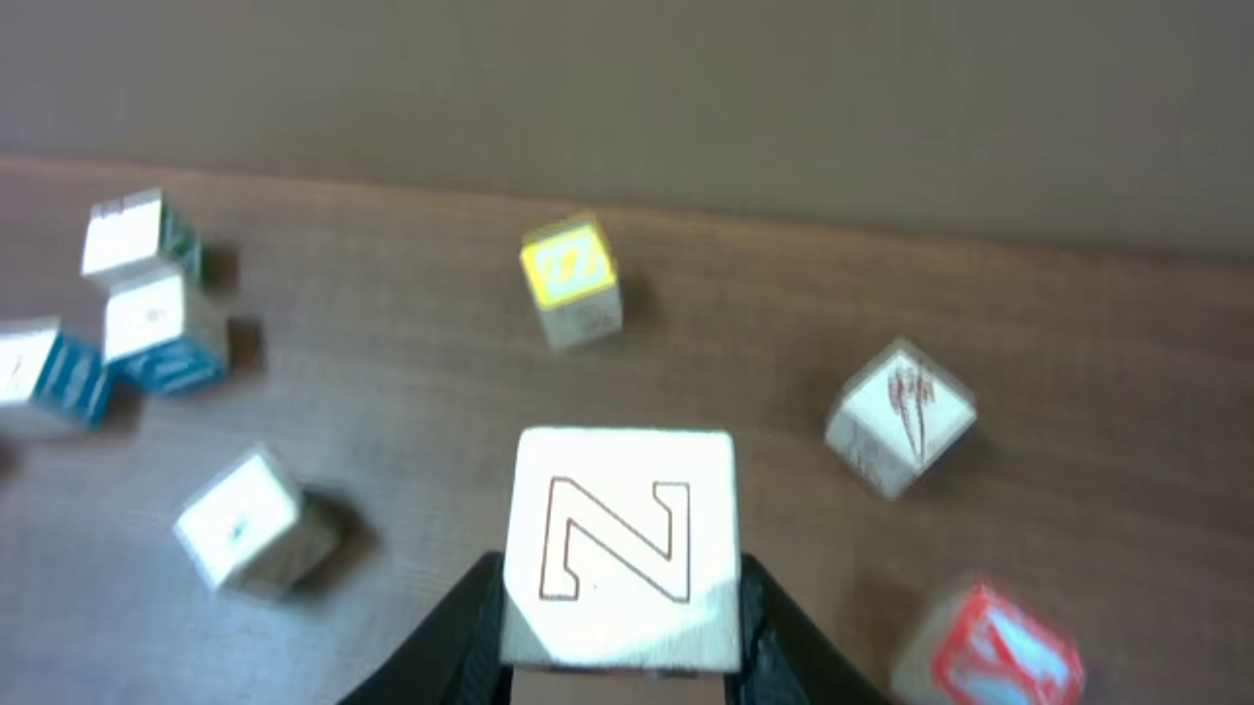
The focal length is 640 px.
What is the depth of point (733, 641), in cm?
7.9
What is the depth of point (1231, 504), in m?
0.205
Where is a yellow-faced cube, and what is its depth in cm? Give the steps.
Position in the image: (569, 263)
Endpoints: (554, 224), (592, 337)
Size in the image = √((592 - 554)² + (337 - 224)²) = 119 px
Actual size ≈ 4.6 cm
Depth = focal length · actual size / size in the image = 640 · 4.6 / 119 = 24.7 cm
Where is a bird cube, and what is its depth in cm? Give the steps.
Position in the image: (904, 412)
Endpoints: (850, 463), (943, 370)
Size in the image = √((943 - 850)² + (463 - 370)²) = 132 px
Actual size ≈ 4.2 cm
Depth = focal length · actual size / size in the image = 640 · 4.2 / 132 = 20.4 cm
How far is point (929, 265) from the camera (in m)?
0.260
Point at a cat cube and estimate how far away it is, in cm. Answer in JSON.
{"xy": [142, 241], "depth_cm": 25.6}
